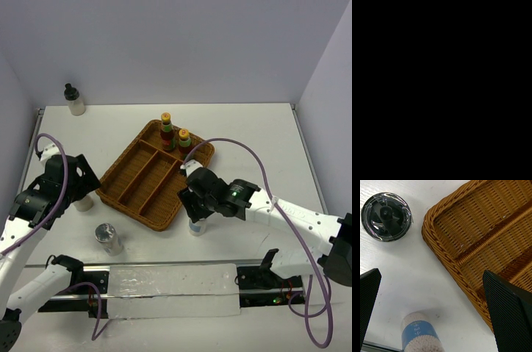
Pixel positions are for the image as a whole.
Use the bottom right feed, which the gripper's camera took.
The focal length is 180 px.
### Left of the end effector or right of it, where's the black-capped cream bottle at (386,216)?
Left

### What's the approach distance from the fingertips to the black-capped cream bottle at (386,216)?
~6.5 cm

